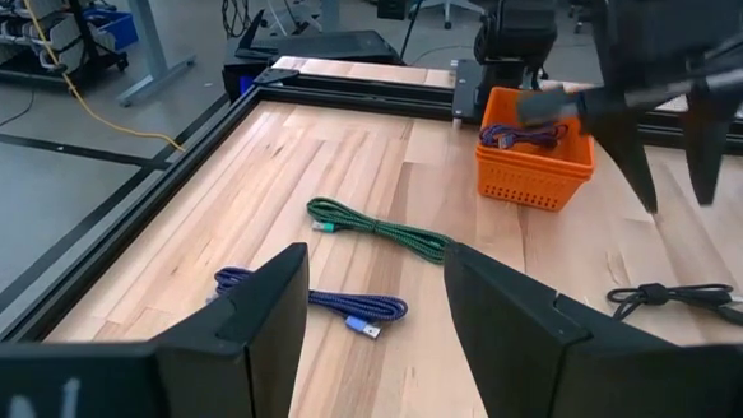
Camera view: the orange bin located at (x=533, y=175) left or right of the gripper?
Right!
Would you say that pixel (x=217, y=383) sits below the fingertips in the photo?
Yes.
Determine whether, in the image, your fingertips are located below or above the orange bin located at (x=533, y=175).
In the image, the fingertips are below the orange bin located at (x=533, y=175).
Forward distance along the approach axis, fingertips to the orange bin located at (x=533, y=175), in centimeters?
Around 31.3 centimeters forward.
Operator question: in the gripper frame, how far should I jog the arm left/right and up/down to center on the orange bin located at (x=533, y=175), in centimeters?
It's 18.7 centimeters right and 7.4 centimeters down in the gripper's frame.
